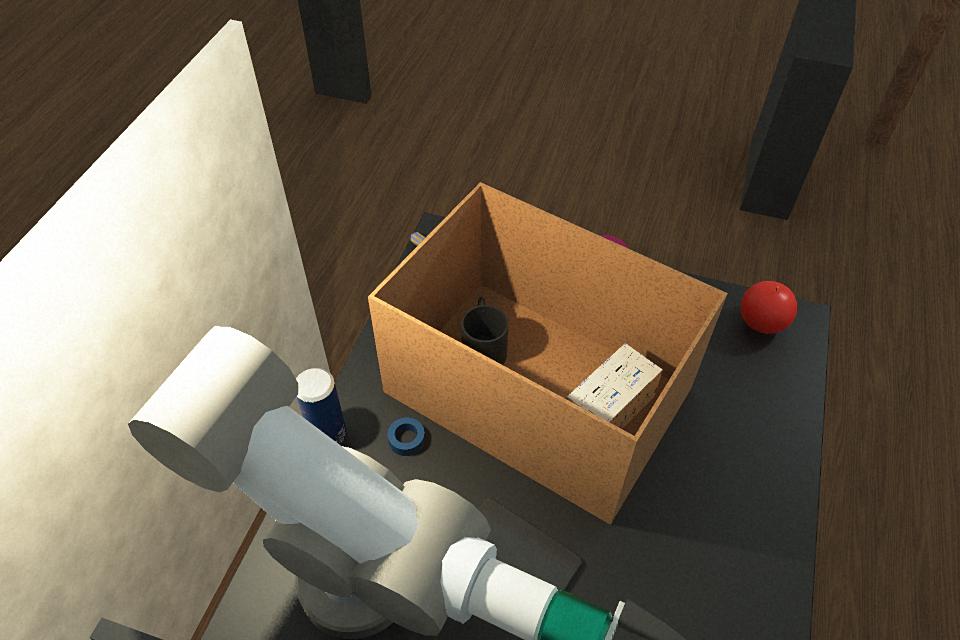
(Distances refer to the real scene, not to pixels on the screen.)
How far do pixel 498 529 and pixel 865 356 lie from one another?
1.41 metres

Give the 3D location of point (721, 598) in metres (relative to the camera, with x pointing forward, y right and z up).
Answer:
(0.995, 0.302, -0.349)

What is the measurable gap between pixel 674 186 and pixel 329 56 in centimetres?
118.8

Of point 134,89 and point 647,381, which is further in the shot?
point 134,89

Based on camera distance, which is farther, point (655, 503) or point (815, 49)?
point (815, 49)

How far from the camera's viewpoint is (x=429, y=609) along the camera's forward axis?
0.78 meters

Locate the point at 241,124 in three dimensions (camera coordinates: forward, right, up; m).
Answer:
(1.314, -0.395, 0.323)

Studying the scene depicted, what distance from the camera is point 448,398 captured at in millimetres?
1076

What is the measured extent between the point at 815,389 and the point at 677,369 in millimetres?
367

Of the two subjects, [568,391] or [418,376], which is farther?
[568,391]

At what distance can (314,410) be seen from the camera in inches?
40.77

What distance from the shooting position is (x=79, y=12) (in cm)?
304.8

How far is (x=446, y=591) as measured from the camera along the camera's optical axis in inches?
31.11

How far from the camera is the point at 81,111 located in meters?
2.67

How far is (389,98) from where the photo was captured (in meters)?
2.72

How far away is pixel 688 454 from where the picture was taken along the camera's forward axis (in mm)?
1121

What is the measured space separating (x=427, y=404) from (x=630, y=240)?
133.2 centimetres

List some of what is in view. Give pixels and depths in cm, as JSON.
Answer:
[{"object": "can", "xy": [321, 403], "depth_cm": 102.7}, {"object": "box", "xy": [619, 387], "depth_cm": 110.0}]
